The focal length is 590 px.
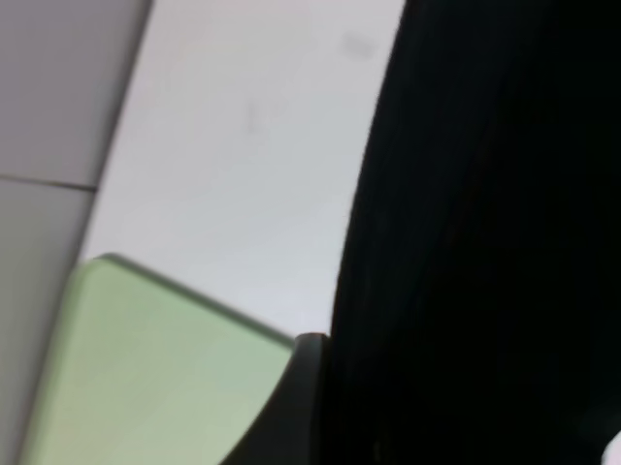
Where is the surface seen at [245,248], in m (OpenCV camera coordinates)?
(-0.056, 0.017, 0.513)

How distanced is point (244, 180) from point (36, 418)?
34.6cm

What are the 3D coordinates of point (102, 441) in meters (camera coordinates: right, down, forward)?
(-0.201, 0.206, 0.578)

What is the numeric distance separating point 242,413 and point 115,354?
0.15 m

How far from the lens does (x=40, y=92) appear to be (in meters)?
0.52

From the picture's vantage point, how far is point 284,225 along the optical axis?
19.50 inches

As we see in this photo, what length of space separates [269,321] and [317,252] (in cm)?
7.3

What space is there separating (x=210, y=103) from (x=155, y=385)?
0.868 ft

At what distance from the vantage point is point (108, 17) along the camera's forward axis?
21.47 inches

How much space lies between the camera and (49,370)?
1.996 ft

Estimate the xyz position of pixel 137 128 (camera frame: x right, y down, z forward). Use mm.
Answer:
(-167, -98, 576)

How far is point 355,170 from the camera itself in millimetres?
468

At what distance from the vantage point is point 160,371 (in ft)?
1.79

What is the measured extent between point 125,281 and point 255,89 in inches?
8.77

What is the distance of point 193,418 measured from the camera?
0.53 metres

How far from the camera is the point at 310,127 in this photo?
19.27 inches

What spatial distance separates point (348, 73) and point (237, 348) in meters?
0.25

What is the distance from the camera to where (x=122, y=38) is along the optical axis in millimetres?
564
